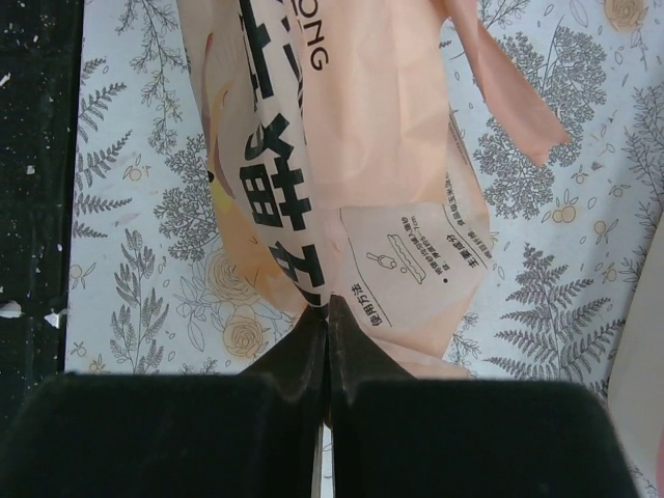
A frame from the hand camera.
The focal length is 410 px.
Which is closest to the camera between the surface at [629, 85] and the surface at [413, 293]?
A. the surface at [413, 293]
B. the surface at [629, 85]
A
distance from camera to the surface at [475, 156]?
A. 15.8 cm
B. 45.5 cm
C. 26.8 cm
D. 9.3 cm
C
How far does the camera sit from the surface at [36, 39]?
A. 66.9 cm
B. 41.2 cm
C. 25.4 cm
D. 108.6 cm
C
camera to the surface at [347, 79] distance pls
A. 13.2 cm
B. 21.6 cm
A
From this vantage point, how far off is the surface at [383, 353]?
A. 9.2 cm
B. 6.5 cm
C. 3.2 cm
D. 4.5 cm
A
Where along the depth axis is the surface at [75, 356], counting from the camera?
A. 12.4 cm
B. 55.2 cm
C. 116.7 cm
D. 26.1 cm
D
